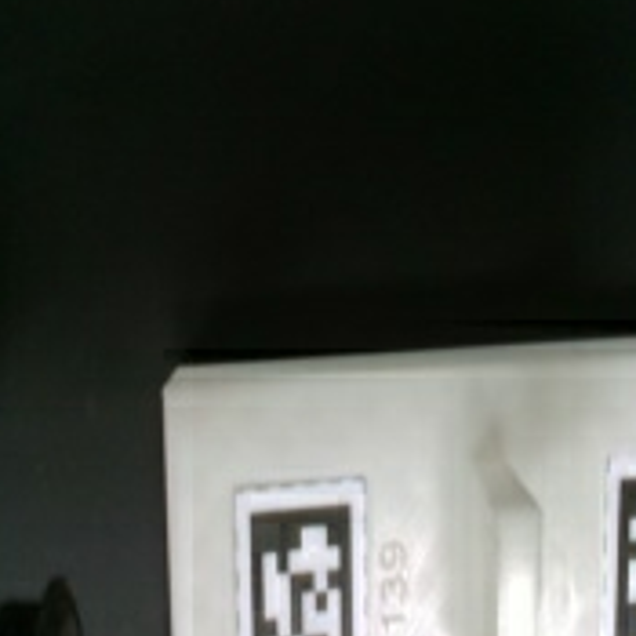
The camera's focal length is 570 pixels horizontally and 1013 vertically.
Let me know the depth of the point at (139, 278). In millimeters, please. 119 millimetres
What's the spatial distance between the point at (139, 278) and the point at (503, 274), in millimeters? 76 millimetres
What depth would a depth sensor at the camera report for the point at (503, 274), in millimeters? 121 millimetres
What's the camera's distance to the point at (525, 387), in millimeters? 110 millimetres
